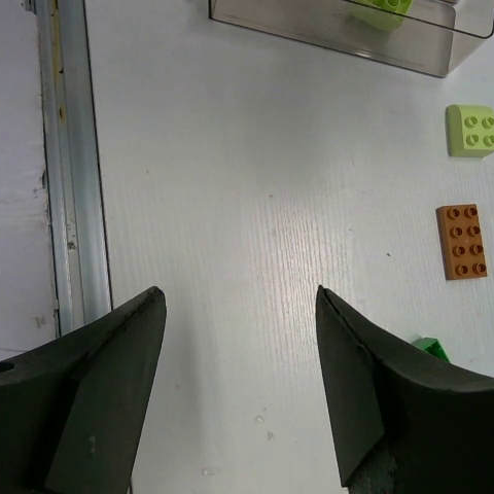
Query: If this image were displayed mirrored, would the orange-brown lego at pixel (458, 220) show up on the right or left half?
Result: Left.
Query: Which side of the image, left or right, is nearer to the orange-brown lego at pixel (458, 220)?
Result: Right.
